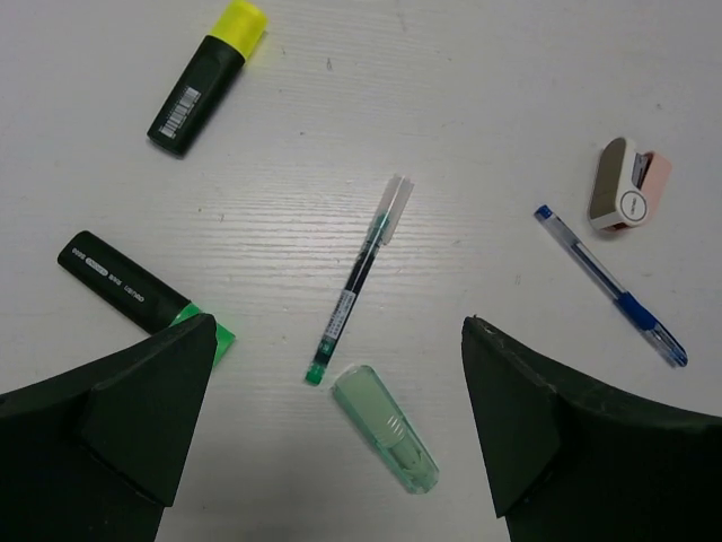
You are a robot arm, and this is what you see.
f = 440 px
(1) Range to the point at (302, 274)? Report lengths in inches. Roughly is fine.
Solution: Around 11 inches.
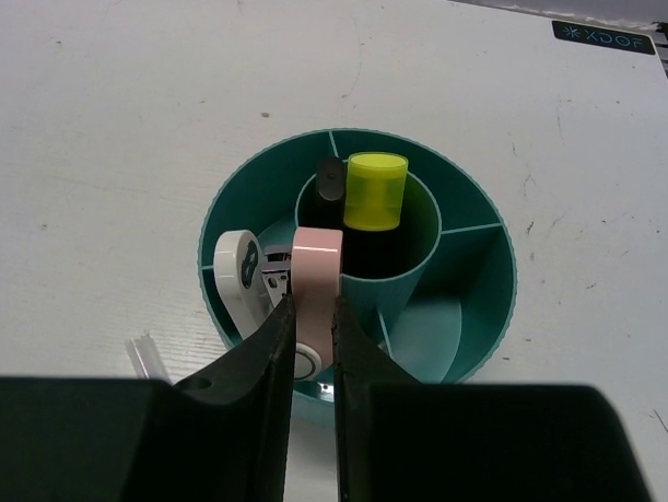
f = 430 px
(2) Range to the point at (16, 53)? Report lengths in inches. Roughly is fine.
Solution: Around 15 inches.
